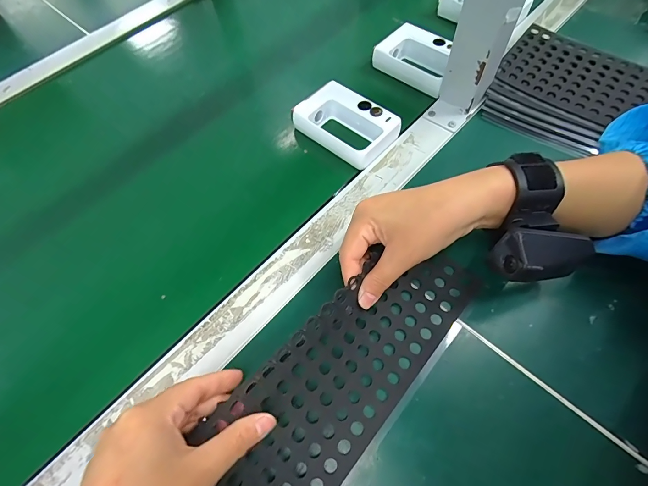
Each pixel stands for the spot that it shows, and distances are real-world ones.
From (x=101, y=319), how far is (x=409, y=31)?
737mm

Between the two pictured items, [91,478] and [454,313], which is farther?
[454,313]

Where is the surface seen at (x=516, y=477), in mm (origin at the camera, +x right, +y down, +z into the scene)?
(127, 155, 225)

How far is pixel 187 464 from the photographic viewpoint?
173mm

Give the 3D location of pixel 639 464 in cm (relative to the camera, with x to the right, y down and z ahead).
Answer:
(19.8, 13.9, 21.3)

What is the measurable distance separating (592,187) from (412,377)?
0.18m

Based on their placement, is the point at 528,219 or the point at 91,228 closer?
the point at 528,219

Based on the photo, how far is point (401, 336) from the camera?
26.1cm

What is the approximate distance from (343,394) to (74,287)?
66.2 centimetres

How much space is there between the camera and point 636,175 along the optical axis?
23.7 cm

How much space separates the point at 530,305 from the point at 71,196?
780mm

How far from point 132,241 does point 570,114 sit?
76.5 cm

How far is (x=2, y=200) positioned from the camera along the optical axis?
60.8cm

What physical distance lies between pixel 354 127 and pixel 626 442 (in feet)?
1.09

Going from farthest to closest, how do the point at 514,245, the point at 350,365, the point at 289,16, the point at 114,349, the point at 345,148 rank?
the point at 114,349 → the point at 289,16 → the point at 345,148 → the point at 350,365 → the point at 514,245

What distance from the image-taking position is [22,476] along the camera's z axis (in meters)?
0.52

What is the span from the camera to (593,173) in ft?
0.78

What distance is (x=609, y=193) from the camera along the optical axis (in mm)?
237

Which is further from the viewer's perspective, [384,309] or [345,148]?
[345,148]

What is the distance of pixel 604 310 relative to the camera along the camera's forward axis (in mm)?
260

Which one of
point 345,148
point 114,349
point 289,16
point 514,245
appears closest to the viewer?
point 514,245

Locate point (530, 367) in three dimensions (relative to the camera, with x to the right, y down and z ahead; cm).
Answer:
(14.9, 9.0, 24.6)

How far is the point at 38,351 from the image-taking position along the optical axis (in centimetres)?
62.1
